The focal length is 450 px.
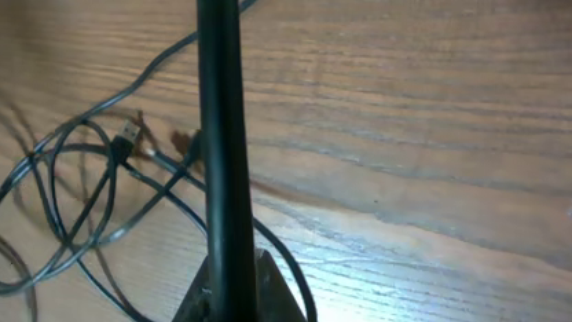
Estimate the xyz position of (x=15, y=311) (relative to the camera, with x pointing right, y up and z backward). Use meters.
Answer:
(-0.235, -0.132, -0.367)

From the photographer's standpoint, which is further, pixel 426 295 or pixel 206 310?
pixel 426 295

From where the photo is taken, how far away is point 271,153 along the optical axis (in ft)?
0.902

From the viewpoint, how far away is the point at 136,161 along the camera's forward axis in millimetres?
311

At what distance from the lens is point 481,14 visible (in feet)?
0.761

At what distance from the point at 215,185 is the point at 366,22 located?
20.1cm

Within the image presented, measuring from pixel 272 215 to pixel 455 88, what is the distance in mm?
124

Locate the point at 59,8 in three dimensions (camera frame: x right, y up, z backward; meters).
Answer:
(-0.182, 0.122, -0.332)

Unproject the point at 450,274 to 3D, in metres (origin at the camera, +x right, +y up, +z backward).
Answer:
(0.083, -0.058, -0.244)

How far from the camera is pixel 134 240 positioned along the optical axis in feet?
1.037

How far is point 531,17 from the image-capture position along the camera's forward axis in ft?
0.737

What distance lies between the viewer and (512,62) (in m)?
0.228

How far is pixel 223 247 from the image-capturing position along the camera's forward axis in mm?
75

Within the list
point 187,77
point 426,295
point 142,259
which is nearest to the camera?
point 426,295

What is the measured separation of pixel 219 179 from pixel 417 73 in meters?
0.193

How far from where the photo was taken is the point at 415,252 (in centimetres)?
24.9

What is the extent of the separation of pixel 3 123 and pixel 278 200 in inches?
10.41

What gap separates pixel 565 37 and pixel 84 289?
0.346 metres

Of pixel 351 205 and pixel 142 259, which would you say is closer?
pixel 351 205

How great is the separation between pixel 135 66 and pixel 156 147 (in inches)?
2.42

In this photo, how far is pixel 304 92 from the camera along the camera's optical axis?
266mm

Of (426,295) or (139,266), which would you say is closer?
(426,295)

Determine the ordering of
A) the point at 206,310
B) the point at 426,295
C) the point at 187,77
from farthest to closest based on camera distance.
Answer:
1. the point at 187,77
2. the point at 426,295
3. the point at 206,310
